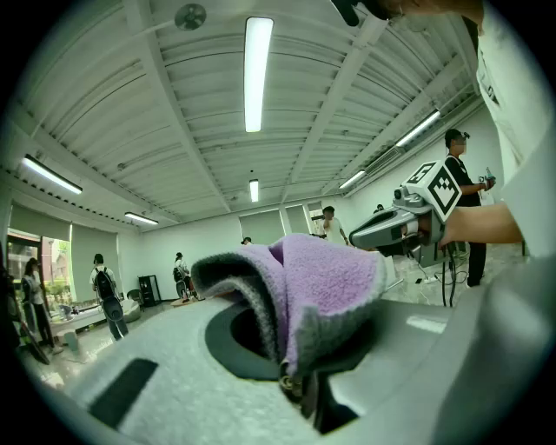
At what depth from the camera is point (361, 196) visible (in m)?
4.794

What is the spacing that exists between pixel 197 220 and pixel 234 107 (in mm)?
4136

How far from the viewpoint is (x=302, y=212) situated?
515.7 cm

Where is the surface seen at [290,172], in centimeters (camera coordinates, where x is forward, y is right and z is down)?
(335.1, 20.8, -123.9)

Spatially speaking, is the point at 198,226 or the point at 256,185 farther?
the point at 198,226

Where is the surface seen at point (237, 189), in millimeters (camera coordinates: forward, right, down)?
(3484, -1246, -819)

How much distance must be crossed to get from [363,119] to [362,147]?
1047 millimetres

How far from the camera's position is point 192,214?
13.520ft

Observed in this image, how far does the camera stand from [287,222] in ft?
16.027

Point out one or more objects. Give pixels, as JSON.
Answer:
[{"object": "cloth", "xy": [330, 282]}]

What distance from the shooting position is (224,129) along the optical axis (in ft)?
5.242

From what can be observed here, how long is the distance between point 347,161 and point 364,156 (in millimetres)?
497

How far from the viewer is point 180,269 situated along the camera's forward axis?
3.059 m

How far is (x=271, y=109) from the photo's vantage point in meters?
1.486

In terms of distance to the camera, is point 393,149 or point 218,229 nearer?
point 393,149

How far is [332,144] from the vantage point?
2528mm

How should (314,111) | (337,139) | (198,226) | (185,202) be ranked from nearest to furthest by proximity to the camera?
(314,111), (337,139), (185,202), (198,226)

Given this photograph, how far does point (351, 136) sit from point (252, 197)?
9.144ft
